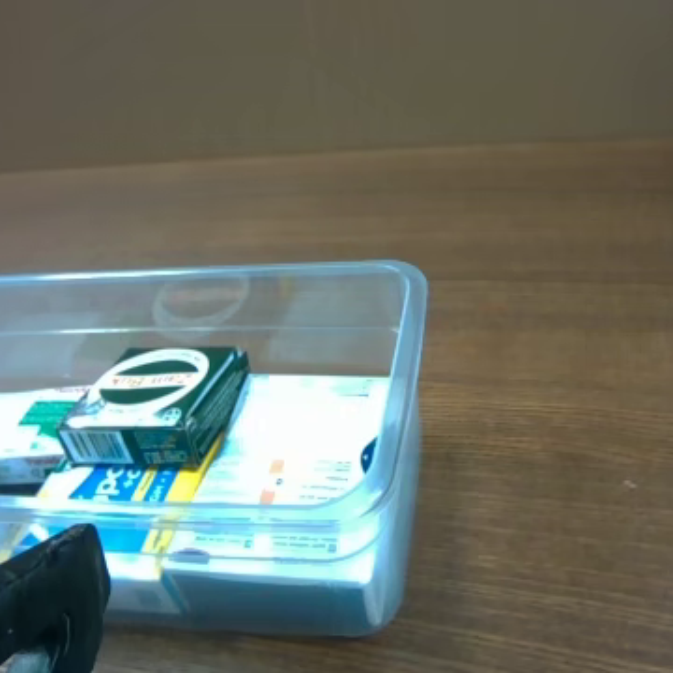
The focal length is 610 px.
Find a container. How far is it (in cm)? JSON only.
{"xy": [4, 333], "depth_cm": 32.1}
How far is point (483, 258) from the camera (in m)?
0.443
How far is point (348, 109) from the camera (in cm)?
60.2
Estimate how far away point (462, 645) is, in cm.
23.5
